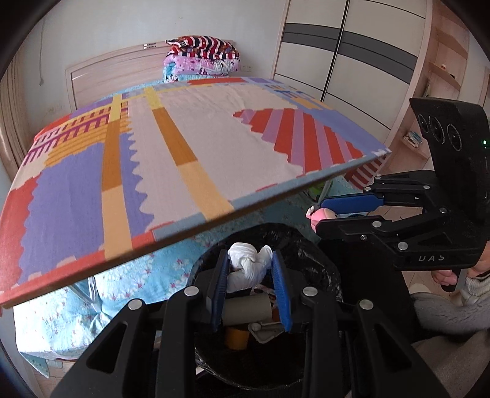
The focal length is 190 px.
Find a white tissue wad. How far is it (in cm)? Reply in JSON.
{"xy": [248, 263], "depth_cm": 10.4}
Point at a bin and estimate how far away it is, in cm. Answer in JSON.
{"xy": [324, 263], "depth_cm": 26.0}
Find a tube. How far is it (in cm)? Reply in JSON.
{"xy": [248, 309], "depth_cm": 32.2}
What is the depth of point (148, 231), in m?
0.13
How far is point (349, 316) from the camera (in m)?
0.06
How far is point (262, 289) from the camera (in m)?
0.37
